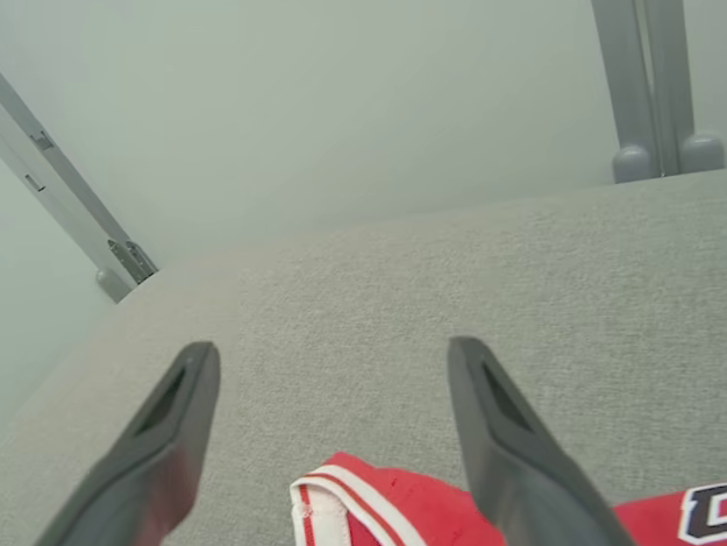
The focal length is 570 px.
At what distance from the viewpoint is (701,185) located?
1.255 feet

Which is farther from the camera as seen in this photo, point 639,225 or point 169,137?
point 169,137

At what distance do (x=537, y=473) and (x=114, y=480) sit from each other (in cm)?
5.7

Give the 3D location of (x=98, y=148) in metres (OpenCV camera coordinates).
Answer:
(-0.489, -0.230, 1.036)

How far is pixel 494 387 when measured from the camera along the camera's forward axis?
0.094 meters

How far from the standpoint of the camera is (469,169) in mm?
770

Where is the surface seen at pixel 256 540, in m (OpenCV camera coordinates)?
(-0.055, 0.138, 0.283)

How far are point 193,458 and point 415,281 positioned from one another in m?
0.322

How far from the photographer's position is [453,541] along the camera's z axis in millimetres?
219

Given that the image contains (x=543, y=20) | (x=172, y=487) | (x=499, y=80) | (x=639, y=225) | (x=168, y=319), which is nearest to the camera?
(x=172, y=487)

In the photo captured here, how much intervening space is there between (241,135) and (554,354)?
697 mm

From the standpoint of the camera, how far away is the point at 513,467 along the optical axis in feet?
0.260

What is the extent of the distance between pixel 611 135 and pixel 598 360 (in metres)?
0.459

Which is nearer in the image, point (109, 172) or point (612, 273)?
point (612, 273)

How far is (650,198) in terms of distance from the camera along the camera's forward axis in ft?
1.279

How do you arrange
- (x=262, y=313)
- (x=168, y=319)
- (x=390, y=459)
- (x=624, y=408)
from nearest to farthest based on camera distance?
(x=624, y=408)
(x=390, y=459)
(x=262, y=313)
(x=168, y=319)

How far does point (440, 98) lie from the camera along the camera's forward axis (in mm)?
721

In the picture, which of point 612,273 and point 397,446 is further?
point 612,273

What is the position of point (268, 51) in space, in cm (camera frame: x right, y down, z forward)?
(-12.7, -29.1, 77.0)

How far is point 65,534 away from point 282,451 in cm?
26.9

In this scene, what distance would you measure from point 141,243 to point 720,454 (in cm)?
114.7

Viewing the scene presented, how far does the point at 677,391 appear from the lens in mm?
256

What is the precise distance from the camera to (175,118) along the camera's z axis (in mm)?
915
